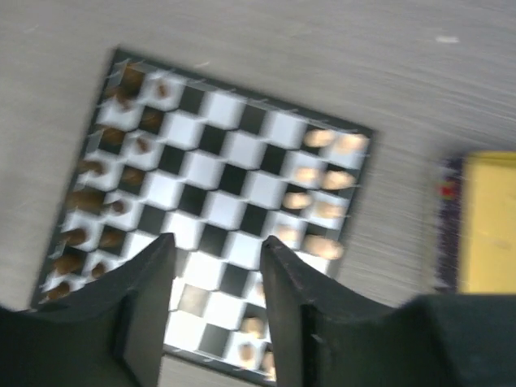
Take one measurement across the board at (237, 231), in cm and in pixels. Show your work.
Physical span ≈ 28.5 cm
Edge pixels: (72, 176), (339, 265)
Span in pixels = √((339 - 72)² + (265 - 176)²) = 281 px
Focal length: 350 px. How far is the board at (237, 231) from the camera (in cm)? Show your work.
Depth = focal length · physical span / span in pixels = 350 · 28.5 / 281 = 35.5 cm
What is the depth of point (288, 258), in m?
0.112
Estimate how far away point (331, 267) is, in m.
0.352
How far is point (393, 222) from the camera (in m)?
0.367
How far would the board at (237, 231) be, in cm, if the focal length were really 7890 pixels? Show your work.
Depth = focal length · physical span / span in pixels = 7890 · 28.5 / 281 = 800.2 cm
